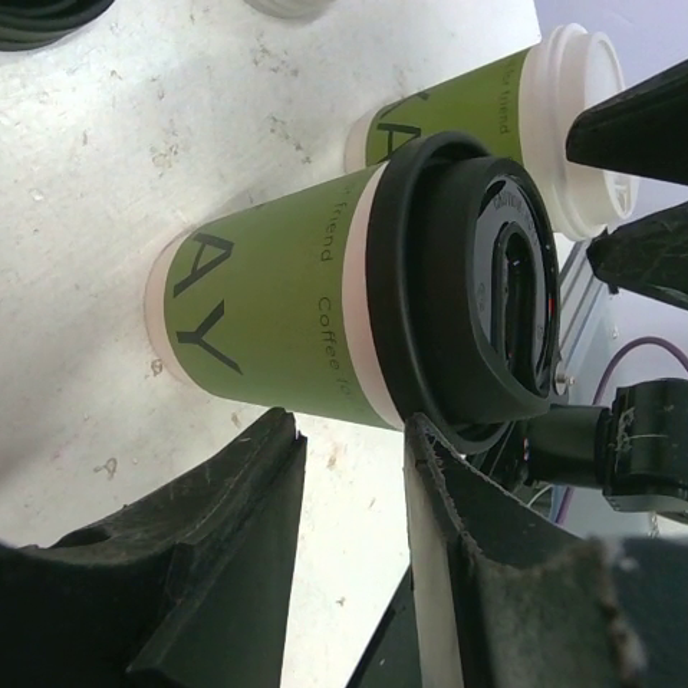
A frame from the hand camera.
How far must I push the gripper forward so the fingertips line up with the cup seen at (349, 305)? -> about 20 millimeters
